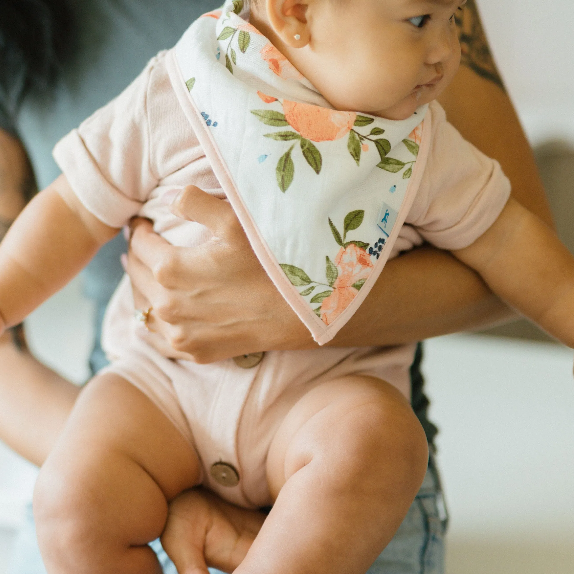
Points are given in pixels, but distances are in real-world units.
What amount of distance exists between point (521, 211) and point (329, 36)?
0.22m

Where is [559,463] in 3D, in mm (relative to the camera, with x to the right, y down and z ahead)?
(336, 218, 1117)

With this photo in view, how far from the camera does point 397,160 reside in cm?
67

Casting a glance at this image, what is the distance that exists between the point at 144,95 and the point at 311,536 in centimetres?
36

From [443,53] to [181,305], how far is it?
281 millimetres

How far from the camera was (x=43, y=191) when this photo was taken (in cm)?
76

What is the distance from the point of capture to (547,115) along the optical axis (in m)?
2.55

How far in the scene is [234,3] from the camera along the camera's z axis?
0.70 metres

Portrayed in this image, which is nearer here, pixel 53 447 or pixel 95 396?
pixel 95 396

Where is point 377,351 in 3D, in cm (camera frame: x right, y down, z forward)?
(8, 6, 78)

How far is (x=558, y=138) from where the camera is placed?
2.37 m

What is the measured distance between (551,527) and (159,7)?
70 centimetres

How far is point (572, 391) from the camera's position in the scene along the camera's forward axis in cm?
129

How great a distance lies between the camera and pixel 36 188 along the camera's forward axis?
1.07m

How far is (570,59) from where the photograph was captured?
276 centimetres

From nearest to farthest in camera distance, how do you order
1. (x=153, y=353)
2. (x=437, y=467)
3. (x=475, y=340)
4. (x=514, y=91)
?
(x=153, y=353), (x=437, y=467), (x=475, y=340), (x=514, y=91)

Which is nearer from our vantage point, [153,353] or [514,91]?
[153,353]

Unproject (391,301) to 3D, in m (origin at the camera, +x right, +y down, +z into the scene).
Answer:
(0.09, 0.01, 0.76)

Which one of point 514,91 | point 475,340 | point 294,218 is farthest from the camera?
point 514,91

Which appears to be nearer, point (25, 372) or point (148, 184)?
point (148, 184)

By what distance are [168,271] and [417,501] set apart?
1.12 feet

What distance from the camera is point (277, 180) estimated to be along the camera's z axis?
655 mm

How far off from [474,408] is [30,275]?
2.39ft
